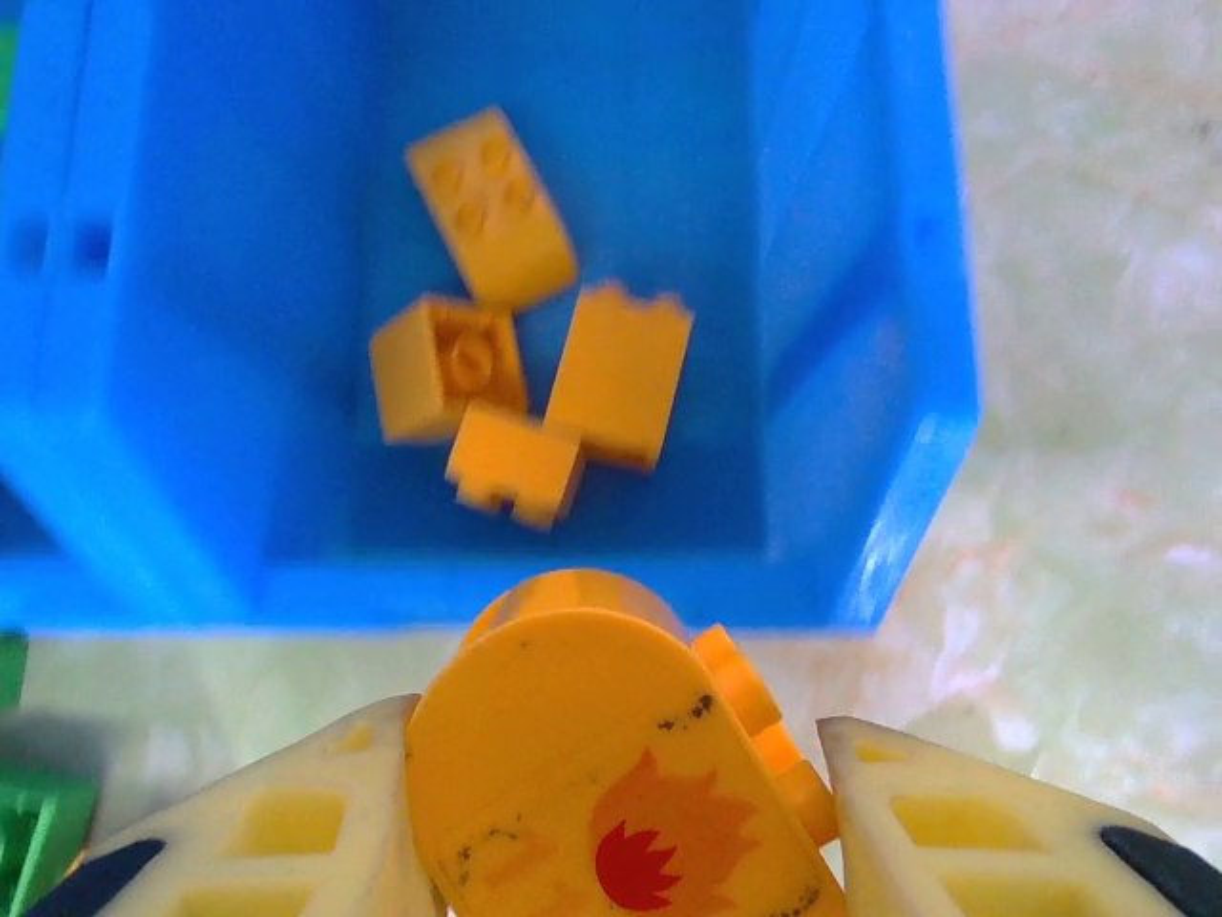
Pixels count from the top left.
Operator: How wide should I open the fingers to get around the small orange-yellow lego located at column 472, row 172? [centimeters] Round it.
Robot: I'd put it at 3 cm.
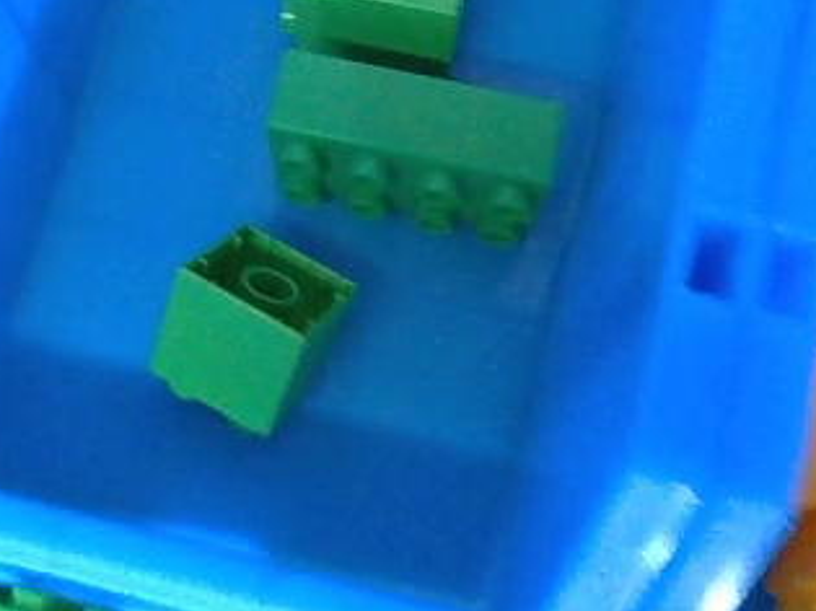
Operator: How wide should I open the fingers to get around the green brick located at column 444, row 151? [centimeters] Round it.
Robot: I'd put it at 3 cm.
